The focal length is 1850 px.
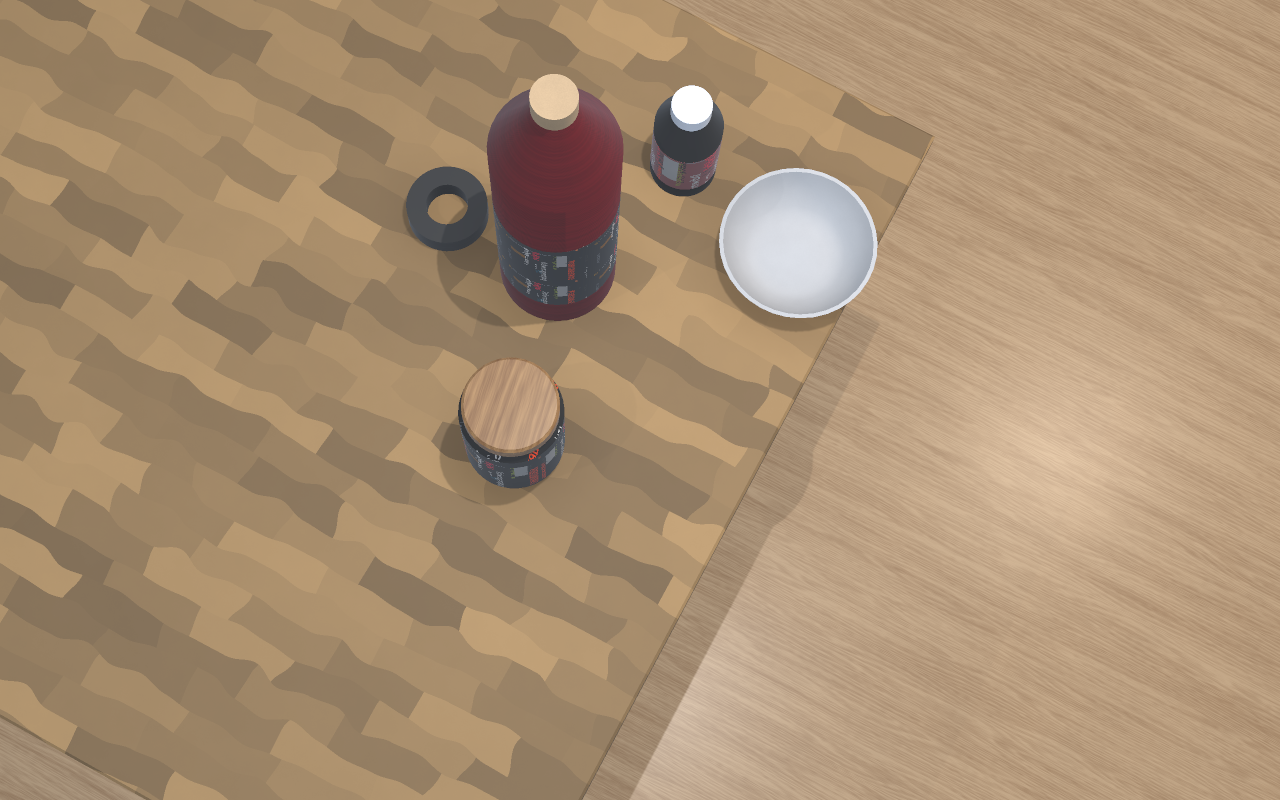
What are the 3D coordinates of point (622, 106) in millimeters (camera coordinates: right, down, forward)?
(-14, -230, 1449)

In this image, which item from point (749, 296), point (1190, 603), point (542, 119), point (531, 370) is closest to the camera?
point (542, 119)

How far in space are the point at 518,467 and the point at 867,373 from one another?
965 millimetres

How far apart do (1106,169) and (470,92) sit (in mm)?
1083

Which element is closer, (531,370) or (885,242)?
(531,370)

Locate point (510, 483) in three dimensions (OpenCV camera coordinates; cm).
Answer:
(-9.4, 6.1, 134.5)

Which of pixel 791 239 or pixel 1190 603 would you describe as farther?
pixel 1190 603

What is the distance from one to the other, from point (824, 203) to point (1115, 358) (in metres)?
0.90

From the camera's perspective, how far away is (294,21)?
57.37 inches

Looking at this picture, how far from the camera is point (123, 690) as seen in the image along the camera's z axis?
131.9cm

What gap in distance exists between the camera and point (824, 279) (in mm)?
1413

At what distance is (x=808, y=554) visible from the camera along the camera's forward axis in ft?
6.99

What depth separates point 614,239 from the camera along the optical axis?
4.290ft

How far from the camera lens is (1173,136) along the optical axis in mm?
2283

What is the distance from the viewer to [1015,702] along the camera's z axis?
82.51 inches

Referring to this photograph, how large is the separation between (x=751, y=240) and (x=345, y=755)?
488mm

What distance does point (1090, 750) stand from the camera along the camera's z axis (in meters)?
2.08
